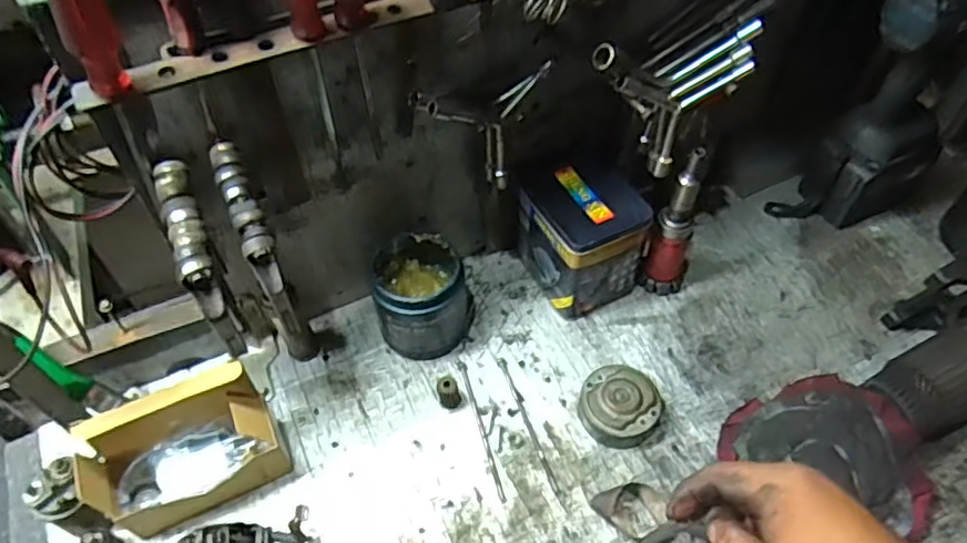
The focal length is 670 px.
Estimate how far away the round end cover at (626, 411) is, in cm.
62.8
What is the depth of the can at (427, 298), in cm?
66.2
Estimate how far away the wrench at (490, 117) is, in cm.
57.3
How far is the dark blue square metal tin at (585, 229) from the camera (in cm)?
69.5
